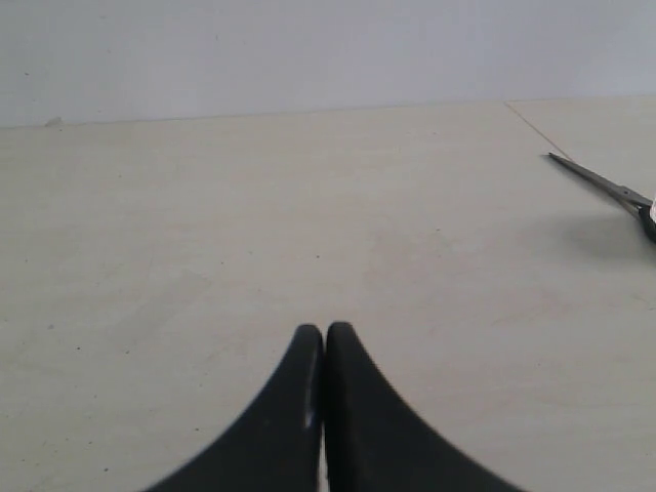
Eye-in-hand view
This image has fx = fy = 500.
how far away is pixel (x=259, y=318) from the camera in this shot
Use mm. 375 mm
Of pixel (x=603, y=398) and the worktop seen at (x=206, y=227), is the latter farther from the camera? yes
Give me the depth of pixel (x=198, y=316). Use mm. 376 mm
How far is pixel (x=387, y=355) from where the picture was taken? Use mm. 347 mm
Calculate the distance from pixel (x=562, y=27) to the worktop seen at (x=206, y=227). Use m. 0.533 m
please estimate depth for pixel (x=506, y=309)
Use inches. 15.2 in
